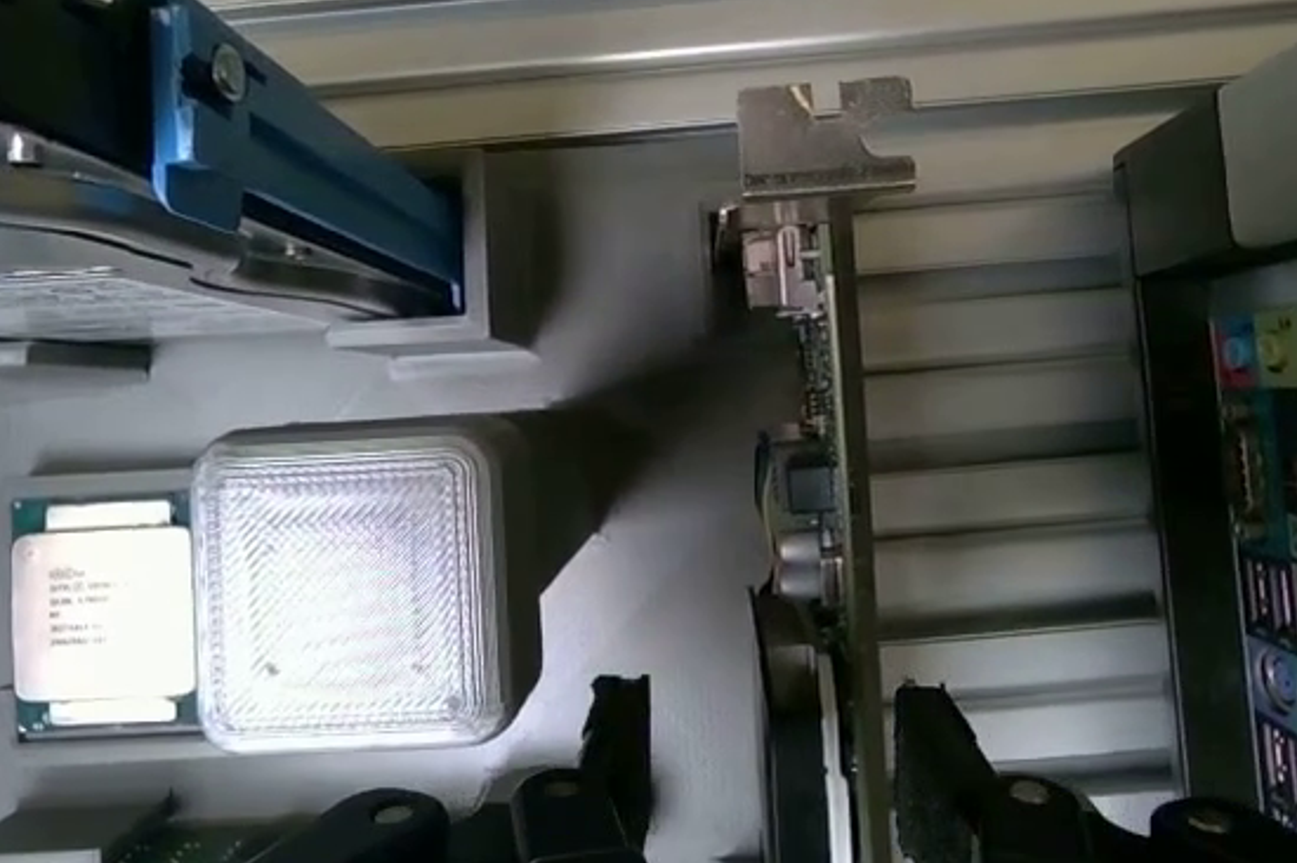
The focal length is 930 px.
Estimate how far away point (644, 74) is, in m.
0.230
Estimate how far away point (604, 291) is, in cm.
22.2
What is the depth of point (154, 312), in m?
0.160
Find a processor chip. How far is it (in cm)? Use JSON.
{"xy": [102, 597], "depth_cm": 20.5}
